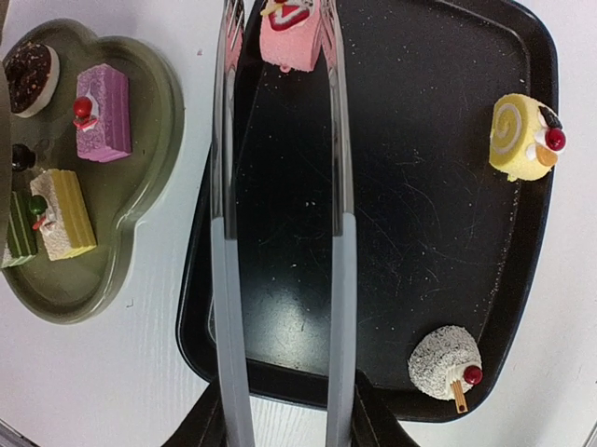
Measured from the gripper's fingertips, which is closer: the yellow roll cake at <524, 137> or the black tray at <421, 185>? -> The black tray
Which direction, right or left, would a robot push the black tray at <421, 185> to get it to the pink cake at <290, 37>? -> Left
The pink cake at <290, 37> won't move. To reach it, does the yellow roll cake at <524, 137> go up or down in the image? -> Up
What direction should the gripper shift laterally to get farther from the cherry? -> Left
To head to the cherry, should the black tray at <421, 185> move down or up in the image? -> Down
